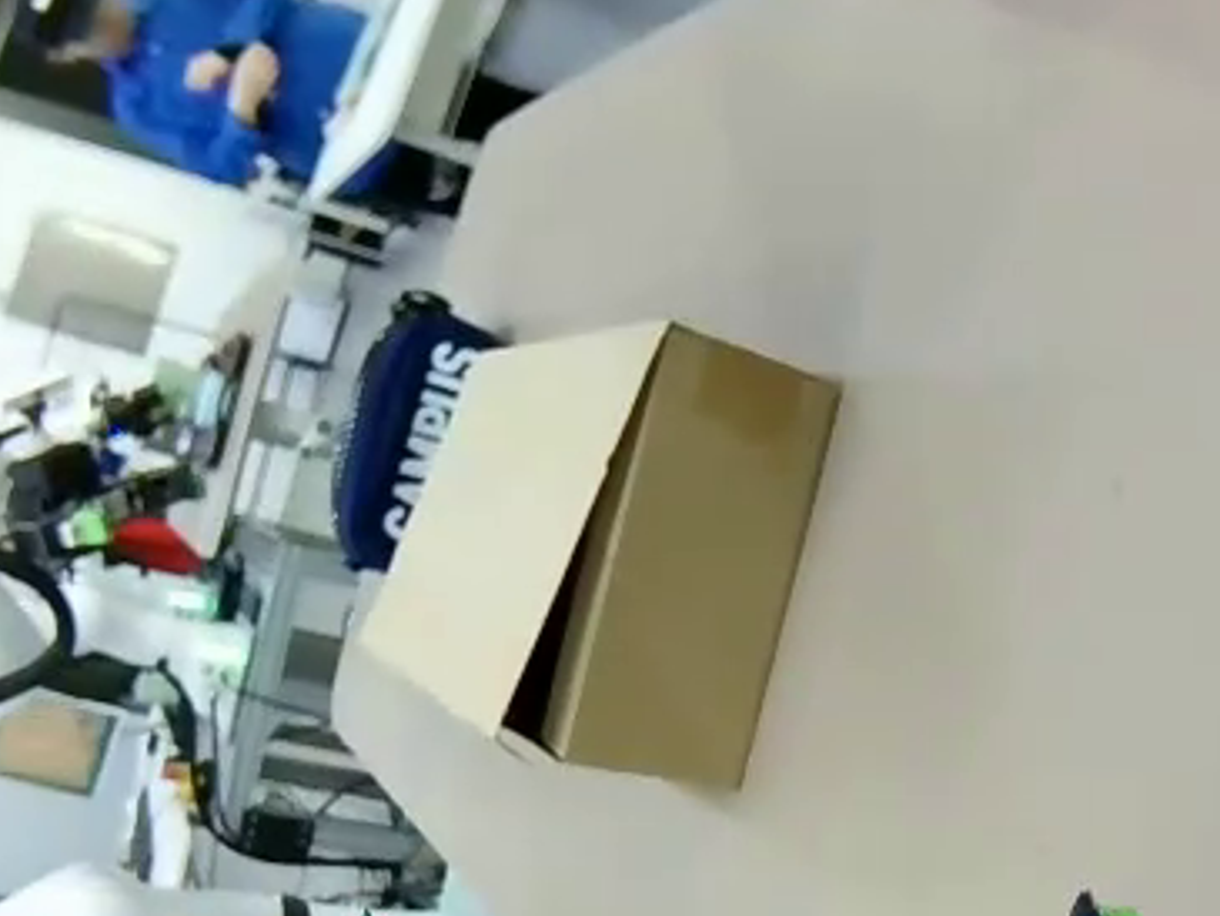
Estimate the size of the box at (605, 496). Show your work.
True size ~ 18.2 cm
Opposite edges: (540, 752), (649, 324)
Apparent size = sqrt((649 - 540)**2 + (752 - 324)**2) = 442 px
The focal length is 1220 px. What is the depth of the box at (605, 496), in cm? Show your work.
Distance = focal length * true size / apparent size = 1220 * 18.2 / 442 = 50.2 cm
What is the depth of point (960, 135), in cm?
48.5
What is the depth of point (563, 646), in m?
0.49
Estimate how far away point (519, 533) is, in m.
0.54
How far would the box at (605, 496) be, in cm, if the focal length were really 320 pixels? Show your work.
Distance = focal length * true size / apparent size = 320 * 18.2 / 442 = 13.2 cm
